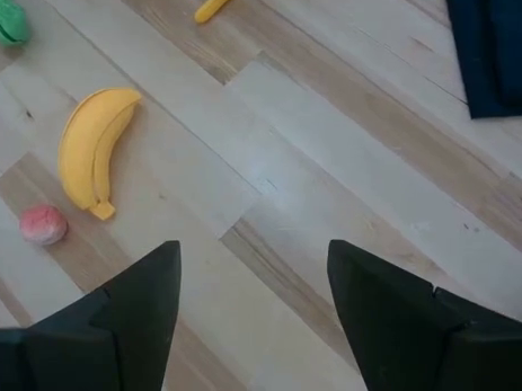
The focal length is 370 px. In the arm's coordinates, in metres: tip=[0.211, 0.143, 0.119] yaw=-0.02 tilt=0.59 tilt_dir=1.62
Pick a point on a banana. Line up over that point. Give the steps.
Banana: pixel (100, 118)
Where the gripper would land: (246, 267)
Error right in the picture ≈ -0.098 m
Error up in the picture ≈ 0.099 m
Picture right, in the arm's axes = (cos(yaw), sin(yaw)) = (cos(-0.02), sin(-0.02)) = (1.000, -0.020)
Picture up, in the arm's axes = (-sin(yaw), cos(yaw)) = (0.020, 1.000)
Move = error right × picture right + error up × picture up = -0.098 × (1.000, -0.020) + 0.099 × (0.020, 1.000) = (-0.096, 0.101) m
New position = tip + move = (0.211, 0.143) + (-0.096, 0.101) = (0.115, 0.244) m
Length of the move = √((-0.096)² + 0.101²) = 0.139 m
Already lined up (within 0.02 m)? 0.139 ≥ 0.02, so no
